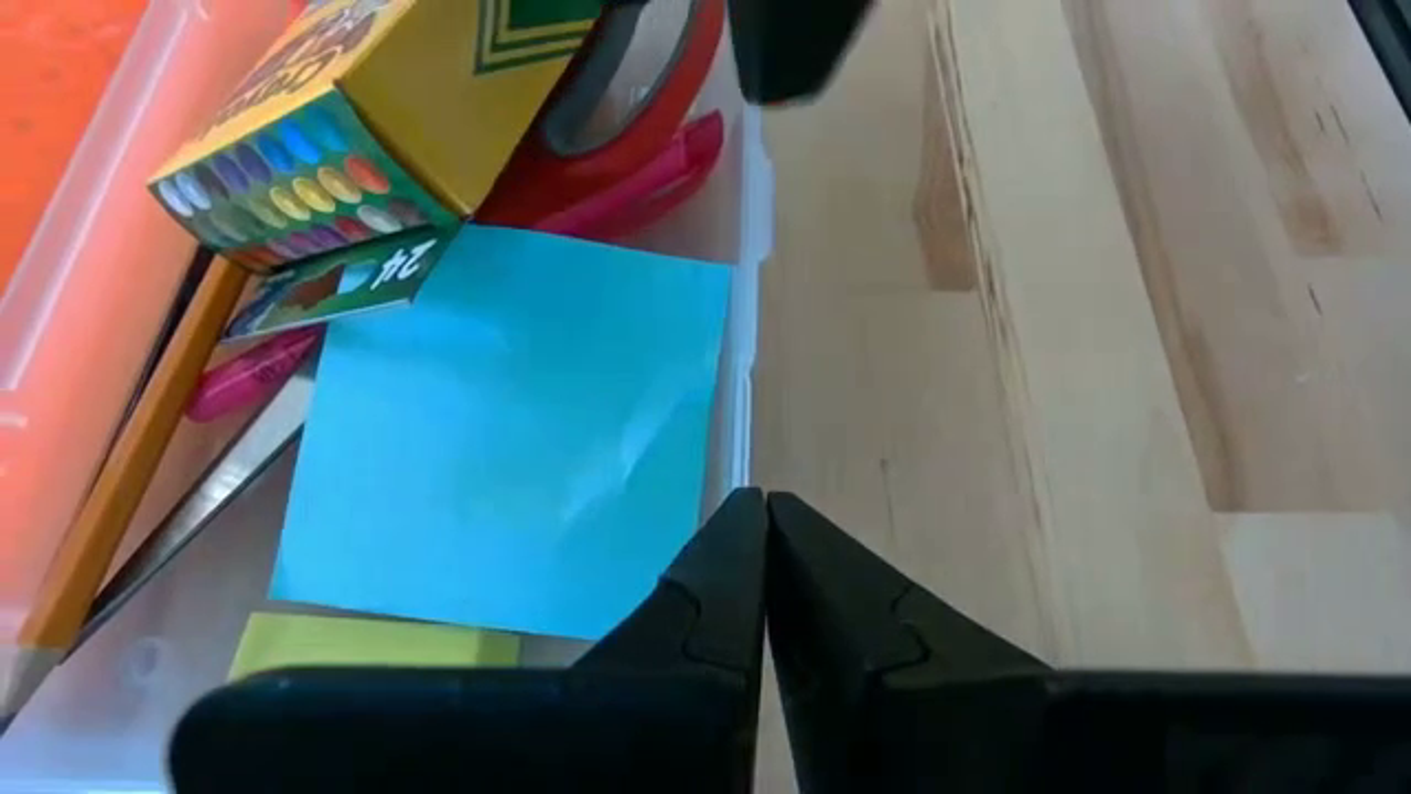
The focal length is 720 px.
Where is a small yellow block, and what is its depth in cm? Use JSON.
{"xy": [362, 647], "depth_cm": 12.9}
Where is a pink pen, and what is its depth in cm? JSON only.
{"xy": [629, 197], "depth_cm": 15.5}
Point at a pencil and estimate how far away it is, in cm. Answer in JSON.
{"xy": [135, 451], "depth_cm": 12.5}
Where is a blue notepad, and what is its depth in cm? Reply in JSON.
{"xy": [519, 442], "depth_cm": 13.0}
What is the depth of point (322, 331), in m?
0.132
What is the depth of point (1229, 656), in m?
0.147
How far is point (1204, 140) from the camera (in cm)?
20.3
